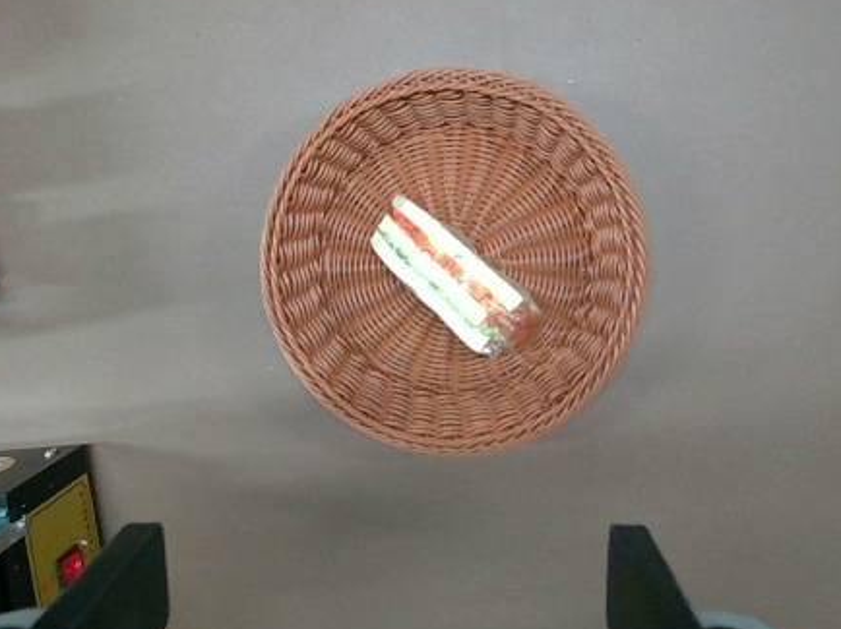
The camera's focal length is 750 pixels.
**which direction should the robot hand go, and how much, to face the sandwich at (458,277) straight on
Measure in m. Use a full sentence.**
The alignment correction needed for the sandwich at (458,277) in the end effector's frame is 0.021 metres to the right and 0.005 metres up.

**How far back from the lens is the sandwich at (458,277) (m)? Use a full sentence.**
The sandwich at (458,277) appears at a camera distance of 0.524 metres.

